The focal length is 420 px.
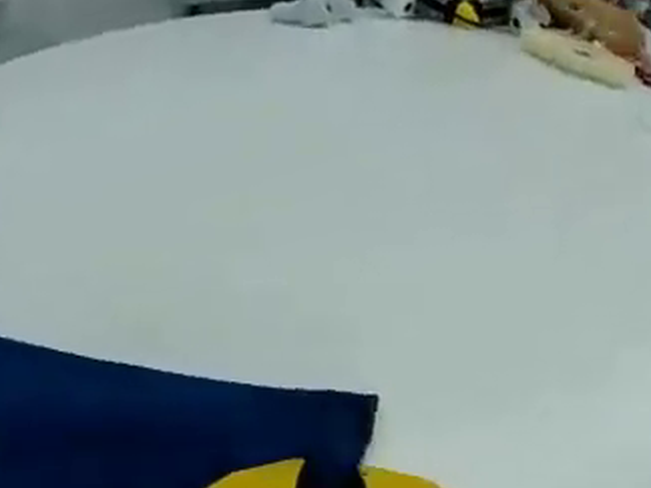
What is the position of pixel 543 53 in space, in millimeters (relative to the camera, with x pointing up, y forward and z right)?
(309, 564, 346)

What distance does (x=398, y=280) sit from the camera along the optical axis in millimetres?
183

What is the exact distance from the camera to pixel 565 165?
27.8 centimetres

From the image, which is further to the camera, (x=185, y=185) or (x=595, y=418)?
(x=185, y=185)

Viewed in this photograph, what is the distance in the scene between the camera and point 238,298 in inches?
6.82

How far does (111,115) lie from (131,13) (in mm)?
2296

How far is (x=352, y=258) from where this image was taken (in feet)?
0.636

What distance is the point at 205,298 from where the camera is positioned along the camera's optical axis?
0.568ft

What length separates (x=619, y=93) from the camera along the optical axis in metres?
0.482

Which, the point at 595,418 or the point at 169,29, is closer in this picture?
the point at 595,418

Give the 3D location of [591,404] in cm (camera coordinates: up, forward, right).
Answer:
(-6.0, 13.1, 10.2)

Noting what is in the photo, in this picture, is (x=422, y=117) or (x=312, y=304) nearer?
(x=312, y=304)

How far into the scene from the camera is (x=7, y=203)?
23.7cm

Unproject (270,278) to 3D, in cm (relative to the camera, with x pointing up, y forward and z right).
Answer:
(-1.5, 18.3, -2.4)

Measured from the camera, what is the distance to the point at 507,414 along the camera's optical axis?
0.429 feet

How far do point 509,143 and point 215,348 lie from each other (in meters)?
0.260

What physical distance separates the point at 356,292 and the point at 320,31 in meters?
0.552

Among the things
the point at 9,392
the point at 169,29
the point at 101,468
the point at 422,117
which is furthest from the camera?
the point at 169,29

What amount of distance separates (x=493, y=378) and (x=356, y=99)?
277 mm

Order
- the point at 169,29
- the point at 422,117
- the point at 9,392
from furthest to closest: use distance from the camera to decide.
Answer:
the point at 169,29 → the point at 422,117 → the point at 9,392

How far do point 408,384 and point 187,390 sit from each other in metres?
0.077

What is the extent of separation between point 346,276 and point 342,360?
0.045 meters

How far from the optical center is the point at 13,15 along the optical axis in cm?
169.2
